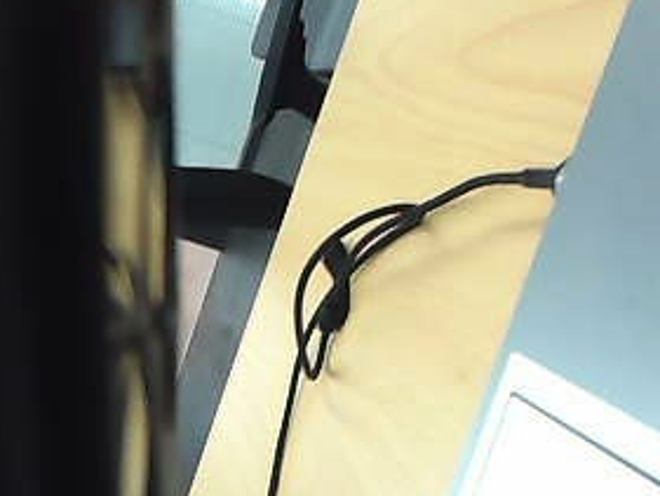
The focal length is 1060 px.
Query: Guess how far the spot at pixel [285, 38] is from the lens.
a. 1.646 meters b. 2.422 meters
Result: a
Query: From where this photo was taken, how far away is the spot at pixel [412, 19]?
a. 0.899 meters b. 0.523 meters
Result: b
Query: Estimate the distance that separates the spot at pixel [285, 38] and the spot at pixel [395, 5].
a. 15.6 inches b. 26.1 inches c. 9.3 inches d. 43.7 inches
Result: d
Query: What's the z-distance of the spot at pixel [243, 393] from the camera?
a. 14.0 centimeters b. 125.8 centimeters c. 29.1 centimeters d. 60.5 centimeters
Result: d
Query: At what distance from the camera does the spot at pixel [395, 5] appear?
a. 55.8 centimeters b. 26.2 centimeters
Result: a
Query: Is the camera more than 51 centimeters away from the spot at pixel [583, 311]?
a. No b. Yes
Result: a
